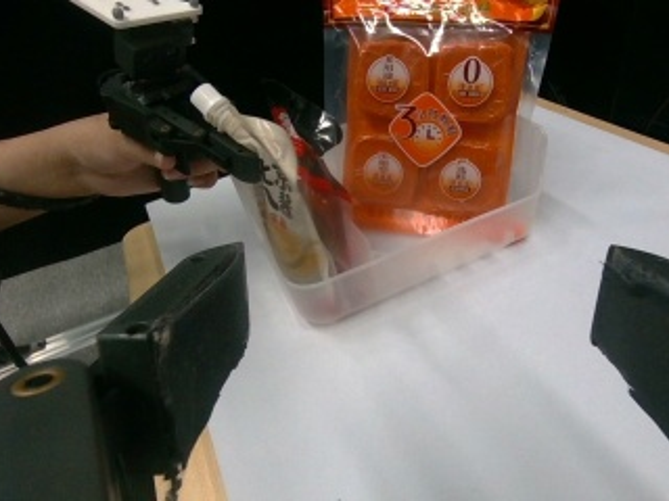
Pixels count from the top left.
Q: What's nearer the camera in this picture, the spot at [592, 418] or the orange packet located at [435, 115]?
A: The spot at [592, 418].
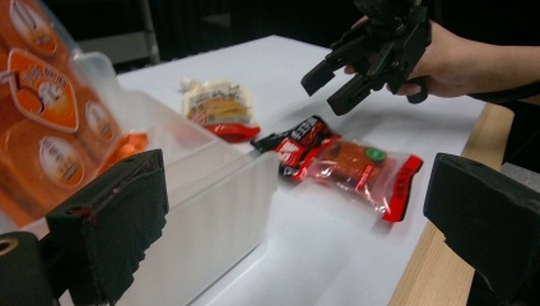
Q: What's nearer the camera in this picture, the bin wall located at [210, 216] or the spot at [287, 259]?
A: The bin wall located at [210, 216].
